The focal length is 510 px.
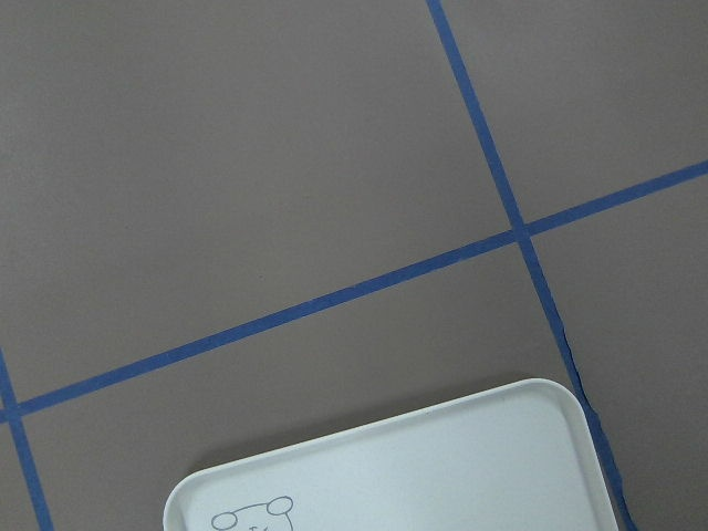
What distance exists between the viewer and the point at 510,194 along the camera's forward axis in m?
0.391

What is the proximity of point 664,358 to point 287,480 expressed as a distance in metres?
0.292

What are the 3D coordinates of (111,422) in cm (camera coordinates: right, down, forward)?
(-17.9, 11.3, 37.8)

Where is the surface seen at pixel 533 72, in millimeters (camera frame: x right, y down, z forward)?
(139, -152, 399)

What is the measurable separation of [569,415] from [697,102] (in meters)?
0.261

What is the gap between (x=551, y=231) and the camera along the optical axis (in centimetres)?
38.9

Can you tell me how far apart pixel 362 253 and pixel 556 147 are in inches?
6.70

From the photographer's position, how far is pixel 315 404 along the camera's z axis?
379 millimetres

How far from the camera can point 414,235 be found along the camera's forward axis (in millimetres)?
389

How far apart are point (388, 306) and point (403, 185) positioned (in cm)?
9.3

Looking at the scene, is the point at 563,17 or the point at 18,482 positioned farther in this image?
the point at 563,17

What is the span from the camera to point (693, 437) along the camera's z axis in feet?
1.236

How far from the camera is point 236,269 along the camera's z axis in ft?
1.270

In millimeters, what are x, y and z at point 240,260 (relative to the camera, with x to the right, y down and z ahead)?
(-86, -6, 388)

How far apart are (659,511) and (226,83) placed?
45.5cm

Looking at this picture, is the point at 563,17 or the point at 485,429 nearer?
the point at 485,429

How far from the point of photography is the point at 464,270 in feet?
1.270

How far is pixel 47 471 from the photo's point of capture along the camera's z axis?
0.375 meters

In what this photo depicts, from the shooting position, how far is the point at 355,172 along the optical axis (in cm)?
39.3

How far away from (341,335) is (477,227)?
0.431 feet
